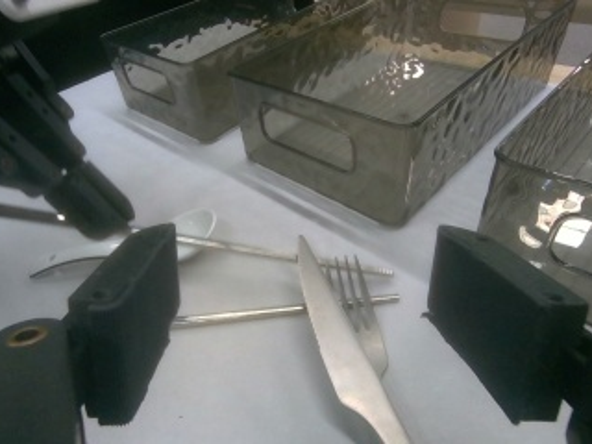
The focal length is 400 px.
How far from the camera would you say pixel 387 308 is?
22.5cm

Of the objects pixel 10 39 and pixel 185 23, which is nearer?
pixel 10 39

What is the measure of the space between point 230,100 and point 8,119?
0.20 meters

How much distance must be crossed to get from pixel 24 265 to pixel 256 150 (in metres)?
0.19

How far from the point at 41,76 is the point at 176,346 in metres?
0.16

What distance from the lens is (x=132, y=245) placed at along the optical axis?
0.263 ft

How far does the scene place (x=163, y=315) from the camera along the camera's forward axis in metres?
0.08

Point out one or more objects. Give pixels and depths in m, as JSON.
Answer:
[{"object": "fork", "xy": [361, 306], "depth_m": 0.226}, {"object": "serrated knife", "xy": [339, 341], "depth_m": 0.190}]

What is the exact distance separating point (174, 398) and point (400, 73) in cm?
38.6

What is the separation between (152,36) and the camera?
427mm

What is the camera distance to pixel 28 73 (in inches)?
7.71

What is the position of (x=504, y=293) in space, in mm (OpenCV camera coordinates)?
(40, 14, 80)

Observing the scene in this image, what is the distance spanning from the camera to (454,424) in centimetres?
17.8

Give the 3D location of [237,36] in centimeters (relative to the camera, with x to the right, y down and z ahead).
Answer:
(-7.7, -24.3, 52.0)

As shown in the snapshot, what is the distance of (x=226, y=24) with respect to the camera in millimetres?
501

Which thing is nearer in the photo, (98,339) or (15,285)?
(98,339)

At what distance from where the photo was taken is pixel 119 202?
8.65 inches

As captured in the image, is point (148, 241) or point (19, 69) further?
point (19, 69)
